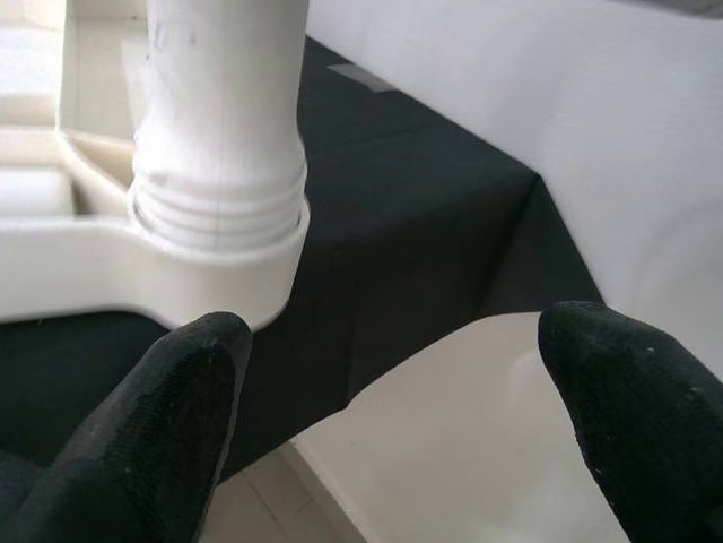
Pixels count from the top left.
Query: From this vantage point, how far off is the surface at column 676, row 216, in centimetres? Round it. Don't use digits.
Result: Thirty centimetres
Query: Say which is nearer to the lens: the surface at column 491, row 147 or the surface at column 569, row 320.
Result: The surface at column 569, row 320
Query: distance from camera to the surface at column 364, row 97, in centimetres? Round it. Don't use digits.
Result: Forty centimetres
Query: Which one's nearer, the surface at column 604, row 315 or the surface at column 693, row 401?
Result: The surface at column 693, row 401
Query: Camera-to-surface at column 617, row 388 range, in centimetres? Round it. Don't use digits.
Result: Seven centimetres
